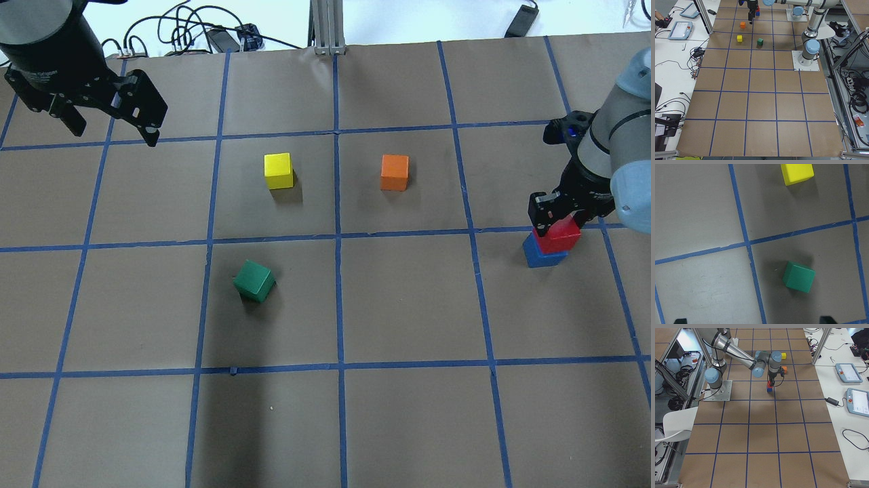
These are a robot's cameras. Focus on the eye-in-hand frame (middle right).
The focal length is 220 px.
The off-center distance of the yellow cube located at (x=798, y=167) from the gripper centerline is 11 cm right.
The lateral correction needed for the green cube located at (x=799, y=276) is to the right.
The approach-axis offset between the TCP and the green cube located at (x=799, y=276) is 29 cm.
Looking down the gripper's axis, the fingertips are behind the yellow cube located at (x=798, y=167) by 28 cm.
